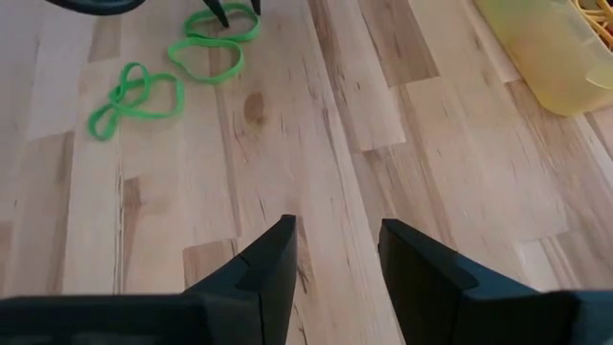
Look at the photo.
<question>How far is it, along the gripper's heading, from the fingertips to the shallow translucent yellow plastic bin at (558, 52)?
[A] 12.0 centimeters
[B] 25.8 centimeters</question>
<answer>[A] 12.0 centimeters</answer>
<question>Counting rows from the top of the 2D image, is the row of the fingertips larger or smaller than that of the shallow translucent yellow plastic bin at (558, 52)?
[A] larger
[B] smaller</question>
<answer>[A] larger</answer>
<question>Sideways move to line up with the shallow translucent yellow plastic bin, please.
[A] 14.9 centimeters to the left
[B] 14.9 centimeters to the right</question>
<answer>[B] 14.9 centimeters to the right</answer>
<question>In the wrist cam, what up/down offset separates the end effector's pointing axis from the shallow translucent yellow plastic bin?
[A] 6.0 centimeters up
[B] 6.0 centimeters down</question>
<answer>[A] 6.0 centimeters up</answer>
